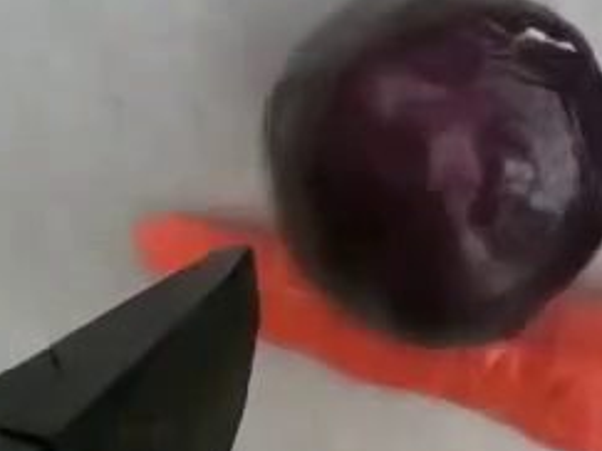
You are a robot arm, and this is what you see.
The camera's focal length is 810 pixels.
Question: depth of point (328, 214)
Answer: 13.9 cm

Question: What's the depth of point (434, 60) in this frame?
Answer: 12.6 cm

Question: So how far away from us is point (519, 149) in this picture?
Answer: 12.6 cm

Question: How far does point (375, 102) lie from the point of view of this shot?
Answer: 12.9 cm

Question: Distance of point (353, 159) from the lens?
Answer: 13.3 cm

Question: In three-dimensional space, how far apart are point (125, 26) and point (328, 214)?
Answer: 7.1 cm

